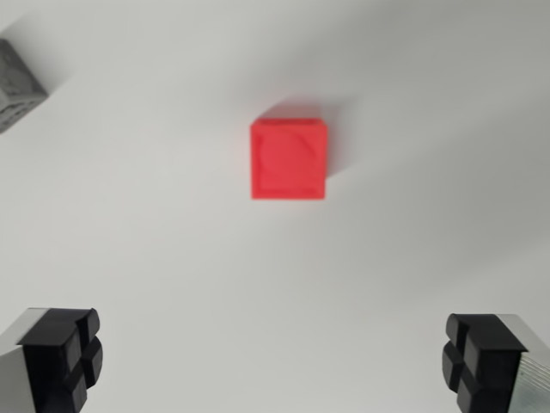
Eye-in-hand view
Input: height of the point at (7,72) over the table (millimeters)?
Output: About 26 mm.
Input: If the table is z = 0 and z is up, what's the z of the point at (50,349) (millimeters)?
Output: About 274 mm.
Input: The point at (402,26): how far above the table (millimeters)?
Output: About 0 mm.
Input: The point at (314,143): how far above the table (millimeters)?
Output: About 47 mm.
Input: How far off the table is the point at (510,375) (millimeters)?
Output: About 272 mm.
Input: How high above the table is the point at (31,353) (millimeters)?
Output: About 274 mm.
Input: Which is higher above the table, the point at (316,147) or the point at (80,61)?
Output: The point at (316,147).
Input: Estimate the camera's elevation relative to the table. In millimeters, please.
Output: About 353 mm.
